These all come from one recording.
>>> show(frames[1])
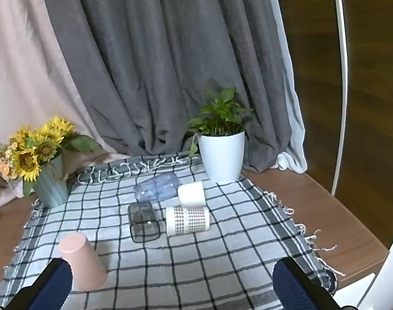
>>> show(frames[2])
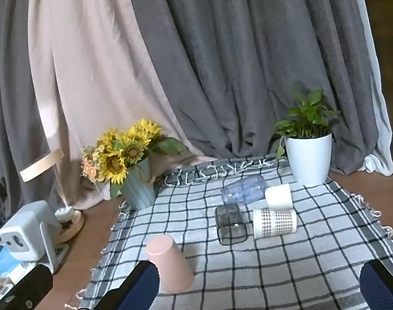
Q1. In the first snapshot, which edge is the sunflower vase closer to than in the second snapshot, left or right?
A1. left

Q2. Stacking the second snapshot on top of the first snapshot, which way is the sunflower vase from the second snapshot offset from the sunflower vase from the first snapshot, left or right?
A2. right

